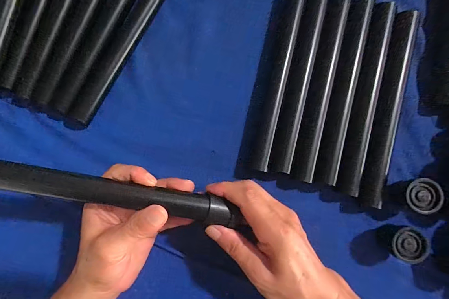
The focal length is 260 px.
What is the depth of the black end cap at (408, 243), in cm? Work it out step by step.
Edge pixels: (391, 245), (430, 245)
Actual span ≈ 4.1 cm
Apparent span = 430 - 391 = 39 px
Depth = focal length * actual span / apparent span = 260 * 4.1 / 39 = 27.3 cm
